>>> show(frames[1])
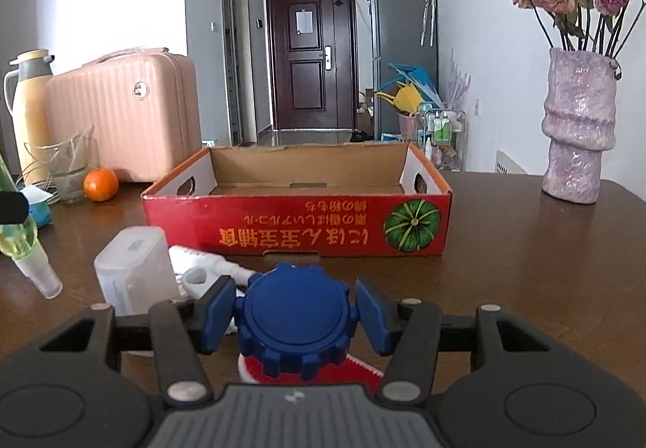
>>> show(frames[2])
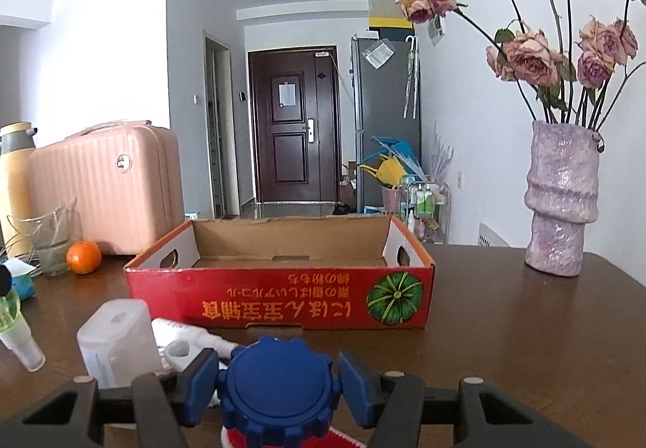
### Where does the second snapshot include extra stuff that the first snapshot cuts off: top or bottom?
Top

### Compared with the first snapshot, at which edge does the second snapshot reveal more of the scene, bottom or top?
Top

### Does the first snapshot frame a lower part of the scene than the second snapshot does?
Yes

